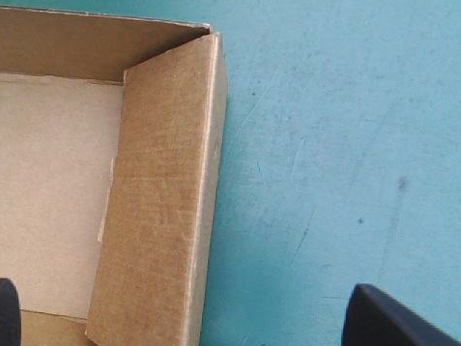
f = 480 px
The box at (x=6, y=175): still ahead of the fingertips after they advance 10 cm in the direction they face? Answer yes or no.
Yes
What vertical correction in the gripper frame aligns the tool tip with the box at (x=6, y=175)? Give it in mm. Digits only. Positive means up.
-46
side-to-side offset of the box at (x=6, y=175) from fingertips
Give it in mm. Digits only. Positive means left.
132
